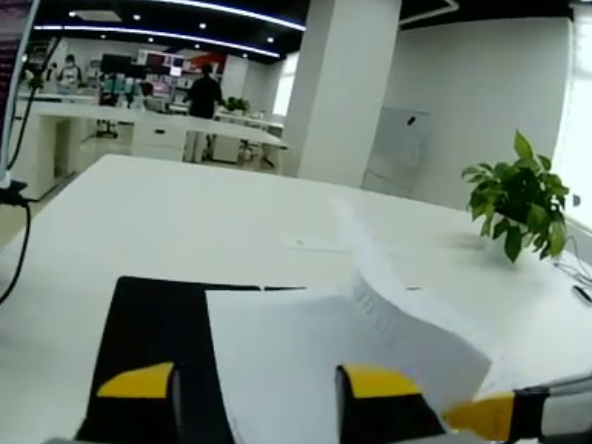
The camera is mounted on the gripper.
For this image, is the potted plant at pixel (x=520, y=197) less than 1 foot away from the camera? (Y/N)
N
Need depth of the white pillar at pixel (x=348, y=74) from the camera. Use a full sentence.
Measured from the camera, the white pillar at pixel (x=348, y=74) is 9.1 feet away.
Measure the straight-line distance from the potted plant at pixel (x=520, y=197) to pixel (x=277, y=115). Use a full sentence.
The 3D distance between the potted plant at pixel (x=520, y=197) and pixel (x=277, y=115) comes to 18.2 feet.
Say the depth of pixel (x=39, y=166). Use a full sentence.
Along the camera's viewing axis, pixel (x=39, y=166) is 6.0 feet out.
